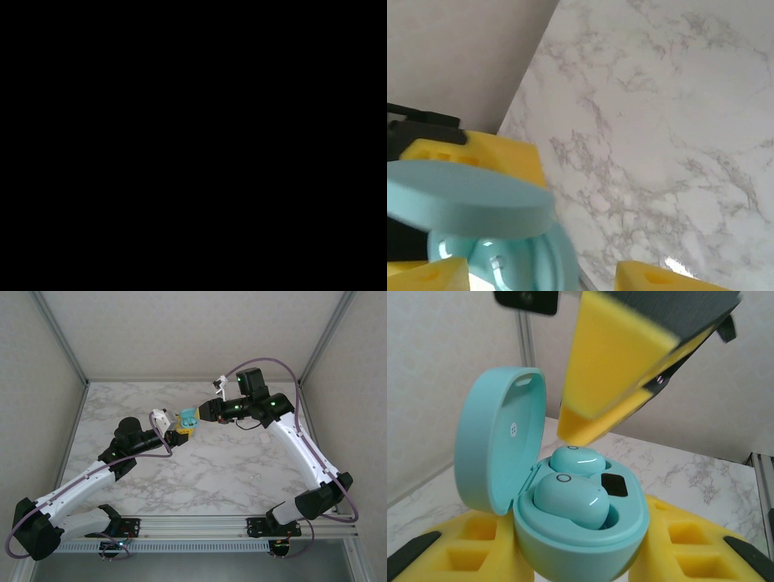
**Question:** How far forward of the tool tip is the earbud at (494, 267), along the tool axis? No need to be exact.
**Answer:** 1 centimetre.

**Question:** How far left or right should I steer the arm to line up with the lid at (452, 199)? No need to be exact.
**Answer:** Left 2 centimetres.

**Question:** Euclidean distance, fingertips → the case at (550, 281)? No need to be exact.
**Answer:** 1 centimetre.

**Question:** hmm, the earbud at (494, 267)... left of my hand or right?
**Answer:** Left.

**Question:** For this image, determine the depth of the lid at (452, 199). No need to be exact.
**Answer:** 8 centimetres.

